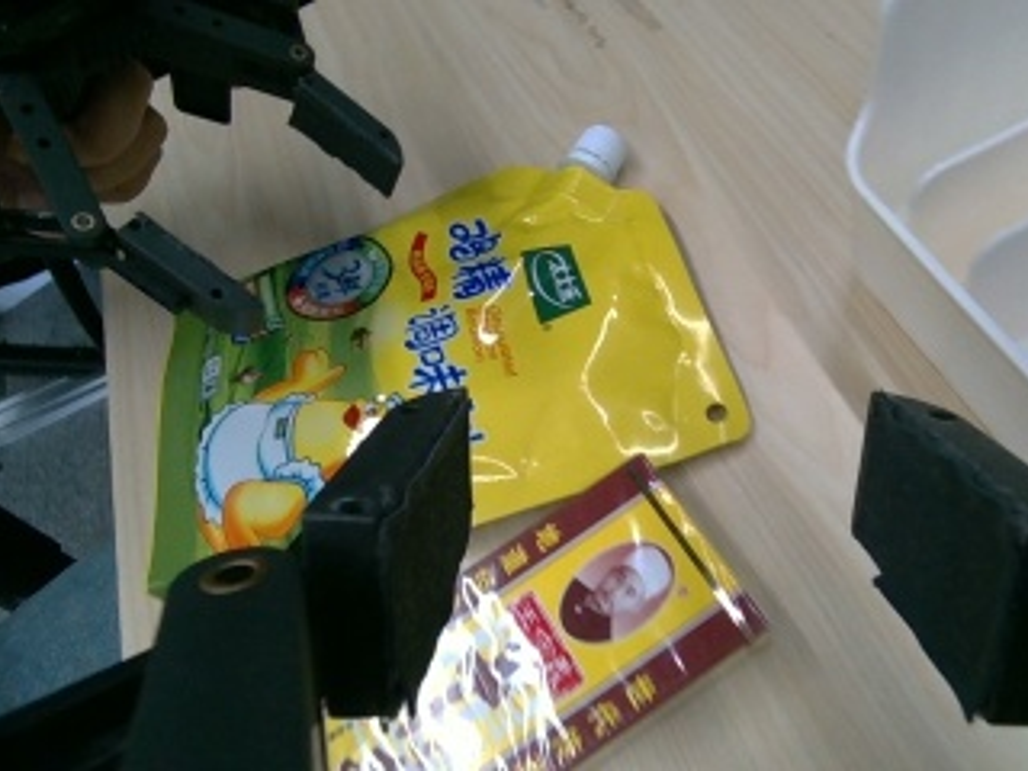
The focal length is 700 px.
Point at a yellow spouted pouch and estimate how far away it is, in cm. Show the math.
Location: (515, 297)
Opposite edges: (161, 452), (688, 277)
Size in the image = √((688 − 161)² + (452 − 277)²) = 555 px
Real size ≈ 19.7 cm
Distance from the camera = focal length × real size ÷ size in the image = 700 × 19.7 ÷ 555 = 24.8 cm
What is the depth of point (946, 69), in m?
0.193
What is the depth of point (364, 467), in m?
0.077
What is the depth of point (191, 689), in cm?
5.2
